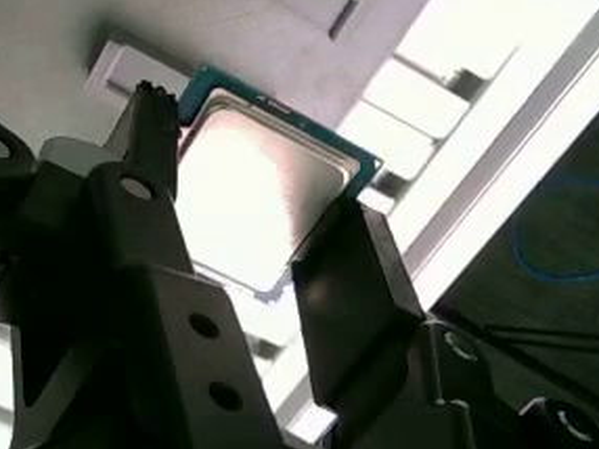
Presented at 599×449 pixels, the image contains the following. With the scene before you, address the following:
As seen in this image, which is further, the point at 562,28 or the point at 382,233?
the point at 562,28

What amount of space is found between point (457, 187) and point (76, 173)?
18.6 centimetres

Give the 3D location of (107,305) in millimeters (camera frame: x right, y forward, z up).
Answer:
(-22, 95, -9)

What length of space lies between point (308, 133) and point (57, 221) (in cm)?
5.8

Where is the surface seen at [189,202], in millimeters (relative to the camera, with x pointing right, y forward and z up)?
(-20, 153, 4)

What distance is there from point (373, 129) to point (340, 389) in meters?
0.148

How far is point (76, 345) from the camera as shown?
0.326 feet

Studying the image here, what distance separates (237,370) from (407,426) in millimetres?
35

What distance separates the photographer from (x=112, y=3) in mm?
234

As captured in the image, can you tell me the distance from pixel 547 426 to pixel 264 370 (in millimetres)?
212

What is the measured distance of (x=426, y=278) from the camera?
302 mm

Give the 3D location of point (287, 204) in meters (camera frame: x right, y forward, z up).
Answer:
(-0.002, 0.156, 0.004)

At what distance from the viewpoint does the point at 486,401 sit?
0.380ft

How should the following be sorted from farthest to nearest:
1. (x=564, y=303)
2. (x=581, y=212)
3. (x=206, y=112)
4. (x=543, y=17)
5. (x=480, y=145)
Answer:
(x=564, y=303) > (x=581, y=212) > (x=480, y=145) > (x=543, y=17) > (x=206, y=112)

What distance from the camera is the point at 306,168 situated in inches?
6.03

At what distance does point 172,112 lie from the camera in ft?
0.476

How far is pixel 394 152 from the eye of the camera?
27.7 cm

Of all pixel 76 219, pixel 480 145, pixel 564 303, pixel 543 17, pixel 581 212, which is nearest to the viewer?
pixel 76 219

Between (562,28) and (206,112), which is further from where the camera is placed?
(562,28)

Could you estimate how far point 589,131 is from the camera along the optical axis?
126.0 centimetres

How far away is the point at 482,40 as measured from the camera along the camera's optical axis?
0.260 meters

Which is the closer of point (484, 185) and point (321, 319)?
point (321, 319)

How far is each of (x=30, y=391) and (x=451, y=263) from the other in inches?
8.32
